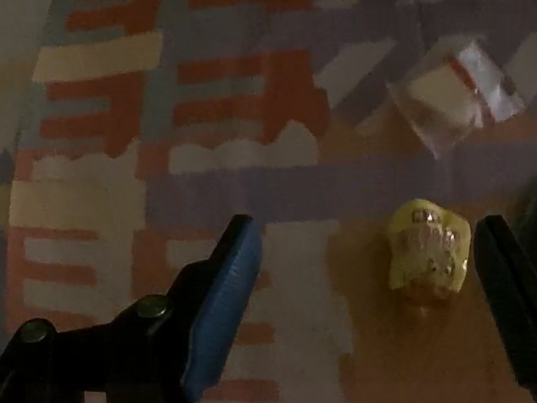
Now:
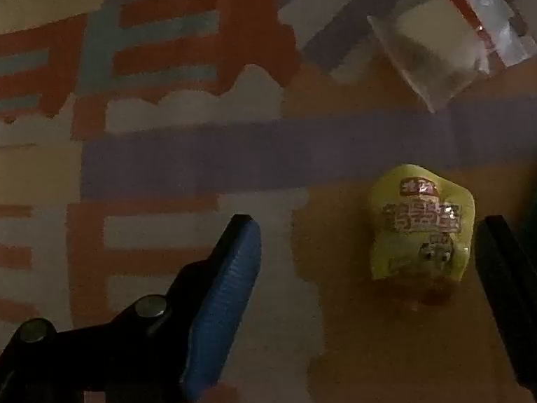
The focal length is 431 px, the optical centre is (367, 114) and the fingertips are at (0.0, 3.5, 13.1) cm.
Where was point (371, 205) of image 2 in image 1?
[389, 231]
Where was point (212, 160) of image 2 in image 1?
[260, 197]
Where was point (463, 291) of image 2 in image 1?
[462, 299]
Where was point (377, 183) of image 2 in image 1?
[393, 215]
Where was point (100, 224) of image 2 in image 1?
[163, 249]
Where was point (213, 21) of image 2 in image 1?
[259, 83]
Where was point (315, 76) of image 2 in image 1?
[344, 130]
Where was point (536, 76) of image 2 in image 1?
[522, 128]
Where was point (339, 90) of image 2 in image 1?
[364, 141]
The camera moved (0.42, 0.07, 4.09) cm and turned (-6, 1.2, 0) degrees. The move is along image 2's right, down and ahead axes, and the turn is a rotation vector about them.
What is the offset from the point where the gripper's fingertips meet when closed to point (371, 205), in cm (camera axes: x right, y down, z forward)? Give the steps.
In image 1: (389, 231)
Lens distortion: too large to triangulate
Depth ≈ 13.4 cm
Right of the camera = (x - centre x) * depth / focal length = (371 - 367) * 13.4 / 431 = 0.1 cm
Down from the camera = (y - centre y) * depth / focal length = (205 - 114) * 13.4 / 431 = 2.8 cm
Offset = (right, down, depth) - fingertips = (0.1, 2.8, 13.4) - (0.0, 3.5, 13.1) = (0.1, -0.7, 0.3) cm
Between the fingers? yes
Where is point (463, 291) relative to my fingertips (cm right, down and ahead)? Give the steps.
In image 1: (462, 299)
Lens distortion: too large to triangulate
Depth ≈ 13.7 cm
Right of the camera ≈ 3.3 cm
Down from the camera ≈ 6.1 cm
Offset = (right, down, depth) - fingertips = (3.3, 6.1, 13.7) - (0.0, 3.5, 13.1) = (3.3, 2.6, 0.6) cm
Between the fingers? no
